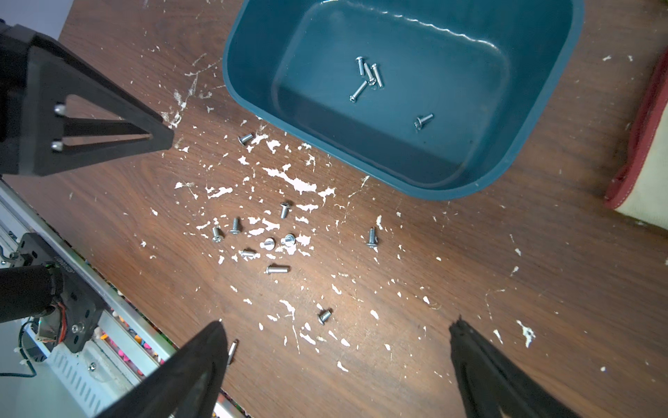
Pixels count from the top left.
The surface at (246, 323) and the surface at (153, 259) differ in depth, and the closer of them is the surface at (246, 323).
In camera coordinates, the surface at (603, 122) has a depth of 18.3cm.
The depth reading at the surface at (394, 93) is 22.8cm.
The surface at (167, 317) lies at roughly 28.0cm from the camera.
